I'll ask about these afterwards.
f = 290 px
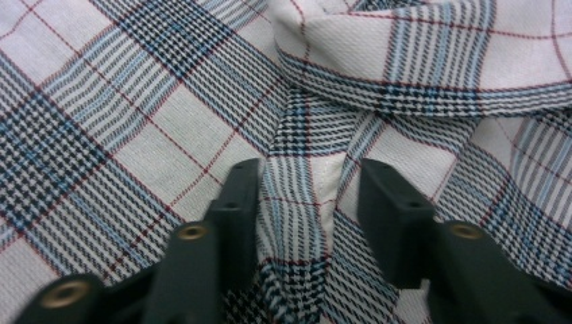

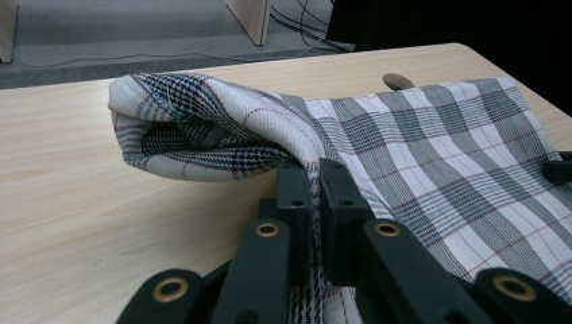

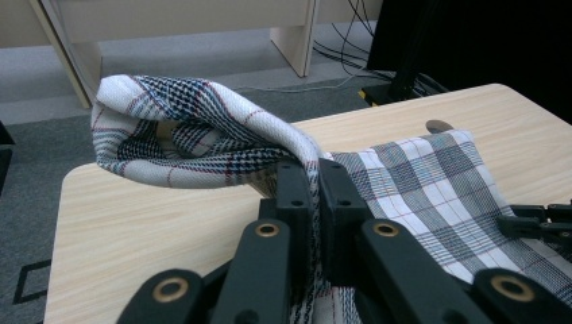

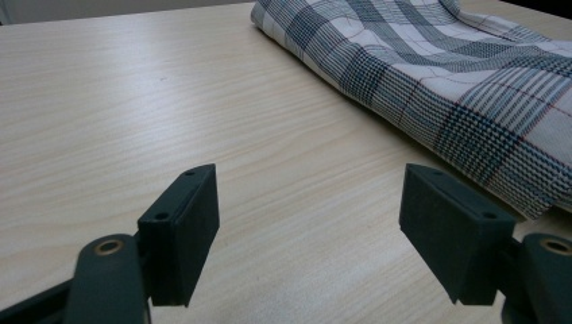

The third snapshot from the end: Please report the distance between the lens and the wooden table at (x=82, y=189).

226 mm, roughly.

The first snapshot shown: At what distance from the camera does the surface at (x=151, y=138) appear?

It's about 121 mm away.

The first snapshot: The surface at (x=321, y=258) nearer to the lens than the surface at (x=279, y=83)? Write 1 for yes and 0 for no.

1

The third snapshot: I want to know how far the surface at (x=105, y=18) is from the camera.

Somewhere near 1243 mm.

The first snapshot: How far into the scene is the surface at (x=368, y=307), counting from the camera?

That's 84 mm.

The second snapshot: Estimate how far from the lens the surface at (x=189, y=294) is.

The depth is 55 mm.

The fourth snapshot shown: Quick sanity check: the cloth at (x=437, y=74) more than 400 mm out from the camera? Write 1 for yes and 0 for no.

0

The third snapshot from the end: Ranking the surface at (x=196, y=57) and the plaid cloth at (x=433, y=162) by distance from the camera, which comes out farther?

It's the surface at (x=196, y=57).

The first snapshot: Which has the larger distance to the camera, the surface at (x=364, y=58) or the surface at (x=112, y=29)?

The surface at (x=112, y=29) is farther.

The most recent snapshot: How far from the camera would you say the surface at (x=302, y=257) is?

Around 142 mm.

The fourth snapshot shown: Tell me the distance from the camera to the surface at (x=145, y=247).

Roughly 69 mm.

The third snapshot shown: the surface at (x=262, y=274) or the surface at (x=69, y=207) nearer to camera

The surface at (x=262, y=274) sits closer.

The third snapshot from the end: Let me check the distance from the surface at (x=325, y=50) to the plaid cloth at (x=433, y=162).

About 1700 mm apart.

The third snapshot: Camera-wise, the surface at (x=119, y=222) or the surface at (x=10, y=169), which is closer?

The surface at (x=119, y=222) is the nearer one.

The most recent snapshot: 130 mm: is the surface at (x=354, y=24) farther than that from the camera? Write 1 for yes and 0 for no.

1

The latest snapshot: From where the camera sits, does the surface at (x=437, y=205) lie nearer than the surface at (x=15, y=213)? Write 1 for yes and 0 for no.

1

